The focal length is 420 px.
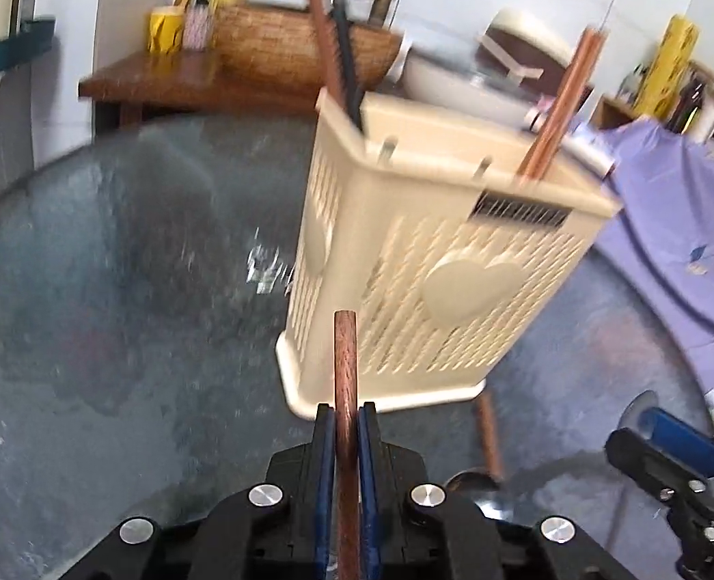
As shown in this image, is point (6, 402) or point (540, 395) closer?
point (6, 402)

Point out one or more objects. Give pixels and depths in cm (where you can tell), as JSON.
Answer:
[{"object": "cream heart-pattern utensil basket", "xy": [438, 285], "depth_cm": 17.6}, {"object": "brown wooden chopstick", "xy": [346, 353], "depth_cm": 11.8}, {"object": "glass table", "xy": [90, 326]}, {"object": "black chopstick", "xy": [345, 50], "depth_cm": 15.3}]

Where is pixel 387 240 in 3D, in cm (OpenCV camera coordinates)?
(1.1, -1.8, 15.2)

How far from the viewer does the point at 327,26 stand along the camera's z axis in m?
0.145

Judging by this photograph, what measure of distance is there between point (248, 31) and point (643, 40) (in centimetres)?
120.0

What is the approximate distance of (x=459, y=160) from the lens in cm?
21.5

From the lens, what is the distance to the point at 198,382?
0.227 meters

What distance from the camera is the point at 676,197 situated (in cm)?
73.6

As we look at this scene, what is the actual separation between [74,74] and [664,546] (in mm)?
1086

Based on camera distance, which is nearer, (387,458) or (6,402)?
(387,458)

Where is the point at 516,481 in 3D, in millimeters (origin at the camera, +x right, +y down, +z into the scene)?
(101, 119, 230)

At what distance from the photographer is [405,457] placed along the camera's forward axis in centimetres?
9.1

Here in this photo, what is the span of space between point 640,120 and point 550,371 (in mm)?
996

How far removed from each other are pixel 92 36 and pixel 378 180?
80.8 cm

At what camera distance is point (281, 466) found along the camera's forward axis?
0.282 feet

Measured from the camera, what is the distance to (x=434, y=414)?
255 millimetres

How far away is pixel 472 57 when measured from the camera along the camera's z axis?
101.9cm

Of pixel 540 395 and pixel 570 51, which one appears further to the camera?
pixel 570 51
